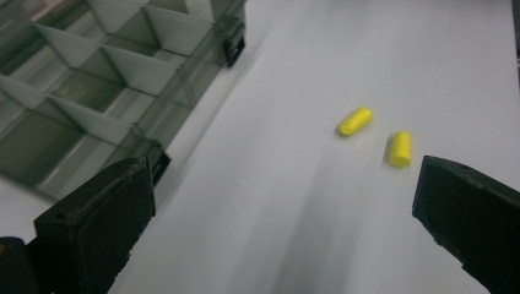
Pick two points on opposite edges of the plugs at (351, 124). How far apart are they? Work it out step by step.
Actual size ~ 2.7 cm
Edge pixels: (340, 134), (370, 110)
Size in the image = sqrt((370 - 340)**2 + (134 - 110)**2) = 38 px
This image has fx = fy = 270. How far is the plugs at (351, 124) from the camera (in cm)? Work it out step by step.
Depth = focal length * actual size / size in the image = 270 * 2.7 / 38 = 19.2 cm
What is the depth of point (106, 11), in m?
0.226
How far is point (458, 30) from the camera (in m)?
0.246
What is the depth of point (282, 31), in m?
0.249
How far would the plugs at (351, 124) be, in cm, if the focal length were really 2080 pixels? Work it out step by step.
Depth = focal length * actual size / size in the image = 2080 * 2.7 / 38 = 147.8 cm
